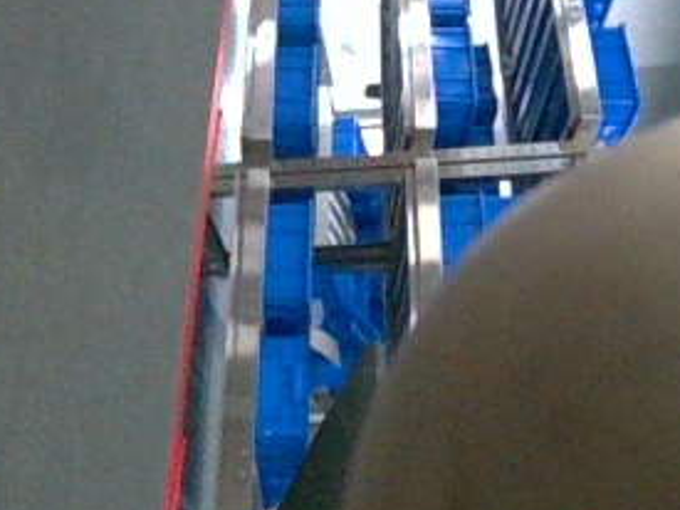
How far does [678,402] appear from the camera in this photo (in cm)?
6.8

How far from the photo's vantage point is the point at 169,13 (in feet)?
2.095

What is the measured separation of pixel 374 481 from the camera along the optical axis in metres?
0.086

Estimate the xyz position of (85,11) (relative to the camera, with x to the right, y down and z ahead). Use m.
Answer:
(-0.126, -0.121, 0.490)

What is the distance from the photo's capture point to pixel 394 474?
0.275 ft

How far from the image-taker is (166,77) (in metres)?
0.624

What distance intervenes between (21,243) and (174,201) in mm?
225

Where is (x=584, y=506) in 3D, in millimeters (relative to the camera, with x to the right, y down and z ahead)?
(17, 17, 70)

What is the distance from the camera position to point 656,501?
2.64 inches

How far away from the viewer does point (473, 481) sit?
3.02 inches

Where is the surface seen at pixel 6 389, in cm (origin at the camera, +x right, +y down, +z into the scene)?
(-12.4, 5.0, 38.6)

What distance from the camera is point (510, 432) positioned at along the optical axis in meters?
0.075

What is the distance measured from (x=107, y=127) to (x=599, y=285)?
18.37 inches

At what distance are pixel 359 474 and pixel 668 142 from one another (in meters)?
0.039

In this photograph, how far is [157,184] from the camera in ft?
1.948

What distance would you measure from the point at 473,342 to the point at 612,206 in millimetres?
15

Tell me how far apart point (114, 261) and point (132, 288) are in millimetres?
29
